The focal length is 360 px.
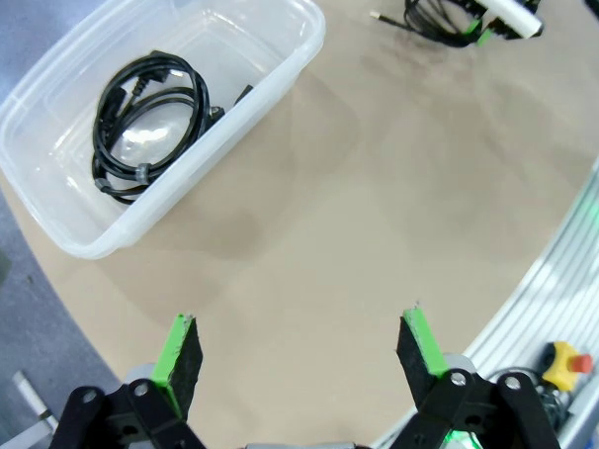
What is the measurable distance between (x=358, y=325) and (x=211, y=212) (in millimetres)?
207

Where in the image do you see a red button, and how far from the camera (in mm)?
[572, 360], 496 mm

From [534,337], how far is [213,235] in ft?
2.015

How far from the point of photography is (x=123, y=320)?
35.8cm

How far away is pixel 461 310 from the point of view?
0.405 m

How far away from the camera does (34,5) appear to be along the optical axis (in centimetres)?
134.2

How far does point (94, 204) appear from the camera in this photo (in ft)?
1.191

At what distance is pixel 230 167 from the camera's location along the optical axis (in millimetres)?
397

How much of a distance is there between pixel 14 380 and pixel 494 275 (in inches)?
67.23

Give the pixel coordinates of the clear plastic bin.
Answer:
(282,78)

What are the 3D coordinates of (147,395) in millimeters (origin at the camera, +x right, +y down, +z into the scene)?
(-43, 48, 87)

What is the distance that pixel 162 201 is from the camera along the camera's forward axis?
28.9 cm

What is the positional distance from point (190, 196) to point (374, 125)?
9.28 inches

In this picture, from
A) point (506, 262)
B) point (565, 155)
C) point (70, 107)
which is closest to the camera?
point (70, 107)

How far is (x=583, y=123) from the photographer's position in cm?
48.4

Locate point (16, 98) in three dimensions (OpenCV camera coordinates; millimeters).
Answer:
(-294, -132, 272)

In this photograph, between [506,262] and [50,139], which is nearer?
[50,139]

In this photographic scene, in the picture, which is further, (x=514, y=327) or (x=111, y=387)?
(x=111, y=387)

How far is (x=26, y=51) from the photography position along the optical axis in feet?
4.266
